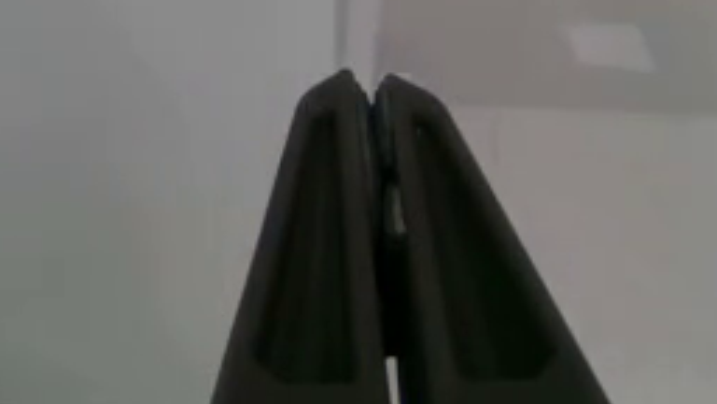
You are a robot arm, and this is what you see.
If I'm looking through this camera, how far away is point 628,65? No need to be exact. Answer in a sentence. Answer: Looking through the camera, point 628,65 is about 119 cm away.
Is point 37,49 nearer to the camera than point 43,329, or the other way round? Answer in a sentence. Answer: In the depth comparison of point 43,329 and point 37,49, the closer one is point 37,49.
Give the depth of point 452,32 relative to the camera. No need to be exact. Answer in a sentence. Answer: From the viewpoint of this photo, point 452,32 is 117 cm away.
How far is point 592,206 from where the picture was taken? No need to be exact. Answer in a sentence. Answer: By my estimate, point 592,206 is 100 cm from the camera.
